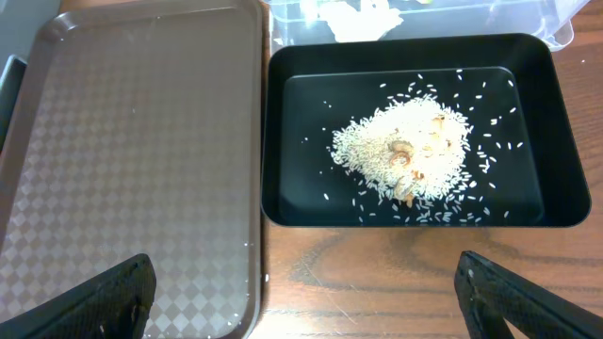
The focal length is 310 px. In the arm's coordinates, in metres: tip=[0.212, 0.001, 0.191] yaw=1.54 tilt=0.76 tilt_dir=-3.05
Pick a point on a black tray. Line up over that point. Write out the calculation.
Black tray: pixel (327, 78)
Going straight down, the gripper lands at: (323, 275)
Error right in the picture ≈ 0.008 m
Error up in the picture ≈ 0.211 m
Picture right, in the arm's axes = (cos(yaw), sin(yaw)) = (cos(1.54), sin(1.54)) = (0.031, 1.000)
Picture up, in the arm's axes = (-sin(yaw), cos(yaw)) = (-1.000, 0.031)
Move = error right * picture right + error up * picture up = 0.008 * (0.031, 1.000) + 0.211 * (-1.000, 0.031) = (-0.211, 0.015) m
Target = tip + move = (0.212, 0.001) + (-0.211, 0.015) = (0.001, 0.016) m
Length of the move = sqrt((-0.211)^2 + 0.015^2) = 0.212 m
Lined up to begin with (within 0.02 m)? 0.212 >= 0.02, so no
